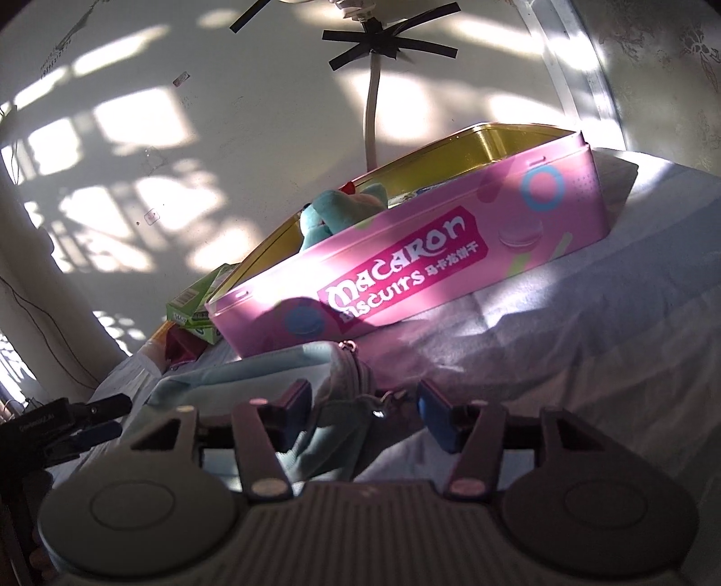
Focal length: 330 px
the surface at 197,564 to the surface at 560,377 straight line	143 mm
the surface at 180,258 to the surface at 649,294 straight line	667 mm
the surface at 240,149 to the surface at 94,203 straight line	351 mm
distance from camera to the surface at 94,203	481 mm
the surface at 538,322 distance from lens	158 mm
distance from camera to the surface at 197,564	34 mm
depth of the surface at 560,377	127 mm
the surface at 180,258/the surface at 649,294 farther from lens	The surface at 180,258
